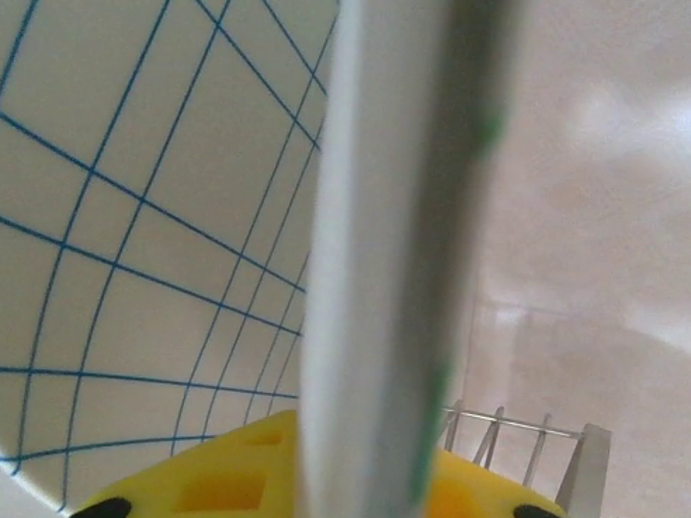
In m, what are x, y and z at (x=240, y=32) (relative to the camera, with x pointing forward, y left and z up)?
(0.104, 0.020, 0.043)

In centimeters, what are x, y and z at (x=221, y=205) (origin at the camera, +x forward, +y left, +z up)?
(11.4, 2.6, 1.1)

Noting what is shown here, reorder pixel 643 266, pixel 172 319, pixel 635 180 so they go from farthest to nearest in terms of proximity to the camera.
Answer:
pixel 643 266
pixel 635 180
pixel 172 319

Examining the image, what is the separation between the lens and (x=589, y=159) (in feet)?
1.098

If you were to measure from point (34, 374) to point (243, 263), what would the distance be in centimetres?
5.7

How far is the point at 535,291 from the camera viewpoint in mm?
424

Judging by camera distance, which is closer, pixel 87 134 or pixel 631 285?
pixel 87 134

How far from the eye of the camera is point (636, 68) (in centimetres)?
29.1

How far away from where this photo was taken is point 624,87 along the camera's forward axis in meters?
0.300

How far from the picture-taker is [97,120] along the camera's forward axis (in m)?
0.082

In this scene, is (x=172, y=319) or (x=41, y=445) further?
(x=172, y=319)

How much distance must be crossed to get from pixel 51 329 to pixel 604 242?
14.12 inches

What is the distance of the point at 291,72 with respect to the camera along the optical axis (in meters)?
0.122

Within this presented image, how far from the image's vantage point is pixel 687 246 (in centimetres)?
34.1

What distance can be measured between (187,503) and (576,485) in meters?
0.270

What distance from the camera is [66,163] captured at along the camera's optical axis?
7.9cm

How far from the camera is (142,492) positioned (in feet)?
0.211

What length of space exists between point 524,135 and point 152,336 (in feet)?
0.970

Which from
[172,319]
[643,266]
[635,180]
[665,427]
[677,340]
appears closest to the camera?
[172,319]

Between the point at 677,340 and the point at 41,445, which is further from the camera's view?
the point at 677,340

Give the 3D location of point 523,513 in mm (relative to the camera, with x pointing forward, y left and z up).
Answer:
(62, -20, -29)
